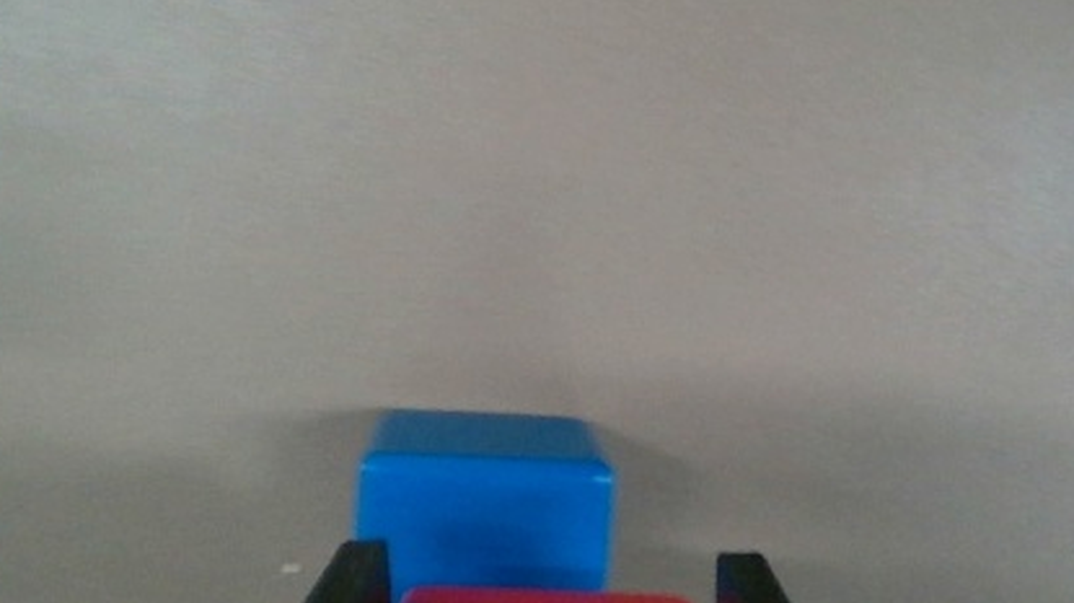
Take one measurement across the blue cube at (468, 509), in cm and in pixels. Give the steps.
Actual size ~ 5.1 cm
Edges: (353, 509), (614, 509)
Size in the image = 614 - 353 = 261 px
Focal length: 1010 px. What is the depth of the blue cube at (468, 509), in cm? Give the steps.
Distance from the camera = focal length * actual size / size in the image = 1010 * 5.1 / 261 = 19.7 cm
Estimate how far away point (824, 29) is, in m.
0.253
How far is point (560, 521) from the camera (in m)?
0.200
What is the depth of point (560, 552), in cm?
20.0
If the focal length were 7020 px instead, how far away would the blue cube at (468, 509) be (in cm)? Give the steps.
Distance from the camera = focal length * actual size / size in the image = 7020 * 5.1 / 261 = 137.2 cm
